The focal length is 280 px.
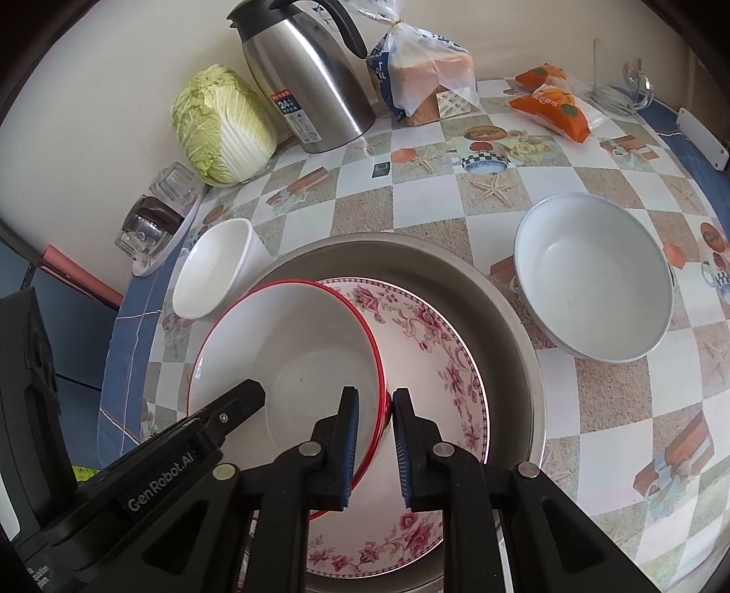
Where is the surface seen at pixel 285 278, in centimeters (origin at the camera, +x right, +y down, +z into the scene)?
(-6.4, -3.3, 20.3)

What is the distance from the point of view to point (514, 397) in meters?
0.116

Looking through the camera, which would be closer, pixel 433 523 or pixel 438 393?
pixel 433 523

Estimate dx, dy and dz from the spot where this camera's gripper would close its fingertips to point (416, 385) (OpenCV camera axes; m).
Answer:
(0.026, 0.000, 0.028)

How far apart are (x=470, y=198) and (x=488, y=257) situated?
70mm

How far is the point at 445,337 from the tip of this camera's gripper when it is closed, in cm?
4.9

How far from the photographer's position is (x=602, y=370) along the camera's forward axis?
5.66 inches

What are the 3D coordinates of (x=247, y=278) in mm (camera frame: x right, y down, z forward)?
(-107, -38, 228)

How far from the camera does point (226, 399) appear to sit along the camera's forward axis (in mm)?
133

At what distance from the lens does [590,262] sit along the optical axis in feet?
0.492

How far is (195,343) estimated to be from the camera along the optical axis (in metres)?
0.300

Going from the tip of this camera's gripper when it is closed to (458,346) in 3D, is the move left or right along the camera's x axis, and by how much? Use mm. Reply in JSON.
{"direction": "right", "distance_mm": 43}

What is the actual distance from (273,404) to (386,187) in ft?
0.778

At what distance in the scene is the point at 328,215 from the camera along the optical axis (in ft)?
0.947

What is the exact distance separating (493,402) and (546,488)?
0.214ft

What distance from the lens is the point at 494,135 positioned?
9.88 inches

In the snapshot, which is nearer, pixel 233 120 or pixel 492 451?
pixel 492 451

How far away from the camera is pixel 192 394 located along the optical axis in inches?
5.18

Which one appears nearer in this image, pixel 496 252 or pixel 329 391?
pixel 329 391

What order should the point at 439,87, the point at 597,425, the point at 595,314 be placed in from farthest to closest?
the point at 439,87 → the point at 595,314 → the point at 597,425

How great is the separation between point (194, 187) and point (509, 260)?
0.618 metres

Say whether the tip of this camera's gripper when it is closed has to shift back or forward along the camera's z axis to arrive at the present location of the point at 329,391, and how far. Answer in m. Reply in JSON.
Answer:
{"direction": "forward", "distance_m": 0.034}

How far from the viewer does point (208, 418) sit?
11.2 centimetres

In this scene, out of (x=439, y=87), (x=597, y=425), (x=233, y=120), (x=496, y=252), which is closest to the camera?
(x=597, y=425)

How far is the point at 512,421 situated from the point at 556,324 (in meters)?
0.089

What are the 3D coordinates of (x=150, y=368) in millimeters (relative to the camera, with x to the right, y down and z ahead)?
(-336, 72, 328)

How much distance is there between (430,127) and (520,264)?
266 mm
